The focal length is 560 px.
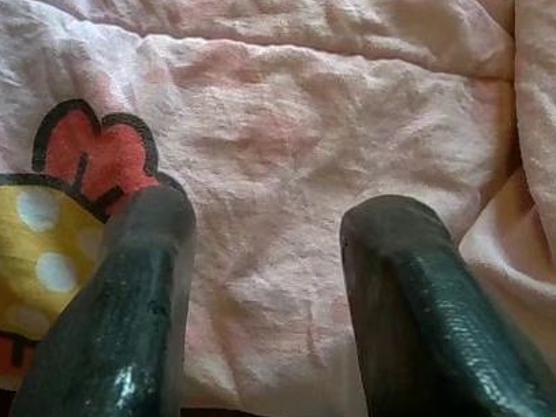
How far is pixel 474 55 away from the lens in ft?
0.600

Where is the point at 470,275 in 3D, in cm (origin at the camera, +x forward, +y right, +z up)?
(7.3, 2.4, -0.9)

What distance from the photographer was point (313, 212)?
0.178 meters

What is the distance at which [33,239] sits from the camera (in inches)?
6.76

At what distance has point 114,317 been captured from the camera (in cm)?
6.0

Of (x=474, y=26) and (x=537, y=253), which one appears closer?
(x=537, y=253)

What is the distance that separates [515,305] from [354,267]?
8.6 centimetres

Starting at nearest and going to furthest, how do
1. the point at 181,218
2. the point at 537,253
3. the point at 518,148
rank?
the point at 181,218 < the point at 537,253 < the point at 518,148

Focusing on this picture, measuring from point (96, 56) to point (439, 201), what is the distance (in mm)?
120

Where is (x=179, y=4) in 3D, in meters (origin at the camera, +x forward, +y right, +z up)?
(0.189, -0.035, 0.071)

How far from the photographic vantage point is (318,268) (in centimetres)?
17.5

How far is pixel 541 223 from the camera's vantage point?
0.160m

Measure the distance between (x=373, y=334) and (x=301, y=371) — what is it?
0.091 meters

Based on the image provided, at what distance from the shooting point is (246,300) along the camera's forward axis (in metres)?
0.174

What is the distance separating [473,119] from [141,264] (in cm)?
14.0

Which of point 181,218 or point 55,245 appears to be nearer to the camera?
point 181,218

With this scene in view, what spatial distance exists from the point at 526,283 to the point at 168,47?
5.22 inches

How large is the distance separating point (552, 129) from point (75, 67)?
0.483 feet

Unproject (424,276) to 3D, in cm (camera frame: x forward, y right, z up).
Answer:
(7.0, 1.8, -0.8)

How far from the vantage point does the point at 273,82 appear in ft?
0.602

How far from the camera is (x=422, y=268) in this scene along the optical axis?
0.072m

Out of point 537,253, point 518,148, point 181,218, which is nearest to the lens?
point 181,218
